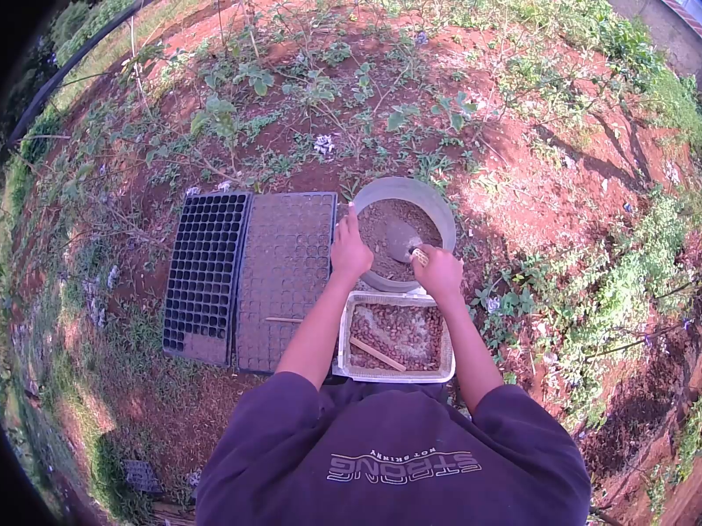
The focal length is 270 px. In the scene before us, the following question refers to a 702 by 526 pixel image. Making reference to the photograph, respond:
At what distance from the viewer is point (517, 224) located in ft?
5.051

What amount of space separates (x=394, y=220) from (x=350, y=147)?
4.207 feet

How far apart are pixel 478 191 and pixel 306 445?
1.742 meters

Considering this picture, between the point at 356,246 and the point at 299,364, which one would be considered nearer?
the point at 299,364

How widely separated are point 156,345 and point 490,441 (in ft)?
6.708

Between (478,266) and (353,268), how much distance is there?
1.217 m

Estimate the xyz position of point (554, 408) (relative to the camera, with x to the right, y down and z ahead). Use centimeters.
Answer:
(117.6, 87.9, 107.7)

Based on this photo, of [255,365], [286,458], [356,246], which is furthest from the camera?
[255,365]

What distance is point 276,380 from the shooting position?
0.339m

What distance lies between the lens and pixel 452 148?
1.624m

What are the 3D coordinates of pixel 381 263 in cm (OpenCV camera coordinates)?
(7.2, 0.1, 64.0)

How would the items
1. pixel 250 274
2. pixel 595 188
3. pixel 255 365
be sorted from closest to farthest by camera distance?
pixel 255 365
pixel 250 274
pixel 595 188

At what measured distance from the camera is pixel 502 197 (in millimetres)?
1598

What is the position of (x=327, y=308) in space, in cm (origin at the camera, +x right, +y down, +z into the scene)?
(-3.9, 7.6, 44.5)

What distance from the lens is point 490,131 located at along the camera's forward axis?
1674 millimetres

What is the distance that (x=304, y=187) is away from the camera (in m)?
1.583

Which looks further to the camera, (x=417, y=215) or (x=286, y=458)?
(x=417, y=215)

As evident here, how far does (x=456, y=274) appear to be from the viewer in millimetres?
463

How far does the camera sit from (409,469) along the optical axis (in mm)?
205

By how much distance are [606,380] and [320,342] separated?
2007 mm

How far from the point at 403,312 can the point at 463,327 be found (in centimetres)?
30.4

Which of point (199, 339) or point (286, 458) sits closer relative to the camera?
point (286, 458)

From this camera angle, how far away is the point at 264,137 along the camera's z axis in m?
1.849
